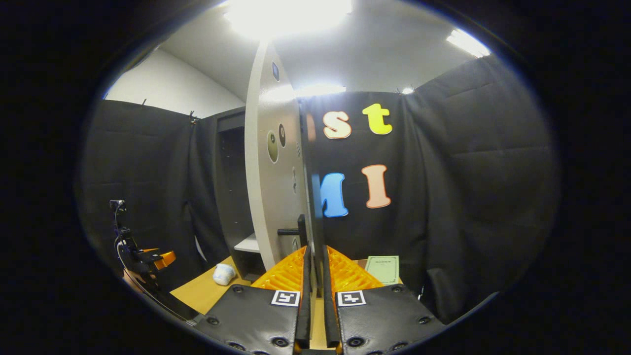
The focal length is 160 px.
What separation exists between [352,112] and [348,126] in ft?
0.491

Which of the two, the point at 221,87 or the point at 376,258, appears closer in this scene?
the point at 376,258

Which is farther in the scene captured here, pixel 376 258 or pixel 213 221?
pixel 213 221

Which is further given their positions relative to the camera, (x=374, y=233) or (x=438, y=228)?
(x=374, y=233)

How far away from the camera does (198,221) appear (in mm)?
917

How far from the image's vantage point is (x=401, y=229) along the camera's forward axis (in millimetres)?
870

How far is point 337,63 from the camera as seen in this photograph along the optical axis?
5.327 feet

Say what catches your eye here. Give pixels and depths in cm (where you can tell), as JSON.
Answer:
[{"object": "green booklet", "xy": [382, 268], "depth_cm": 58.8}, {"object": "door", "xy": [268, 187]}]

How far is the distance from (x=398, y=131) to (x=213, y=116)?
1.465m

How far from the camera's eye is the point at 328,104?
100.5 centimetres

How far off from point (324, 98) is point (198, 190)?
122.0 cm

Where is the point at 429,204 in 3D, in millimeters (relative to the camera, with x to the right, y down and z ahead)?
(689, 159, 765)

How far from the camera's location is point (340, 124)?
0.986 m

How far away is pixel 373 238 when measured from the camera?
0.901 m

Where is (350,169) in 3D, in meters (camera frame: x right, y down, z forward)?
(0.218, -0.084, 0.953)

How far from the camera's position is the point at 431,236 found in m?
0.698

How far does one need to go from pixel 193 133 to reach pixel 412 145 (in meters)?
1.727

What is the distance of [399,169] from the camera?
92.5 cm
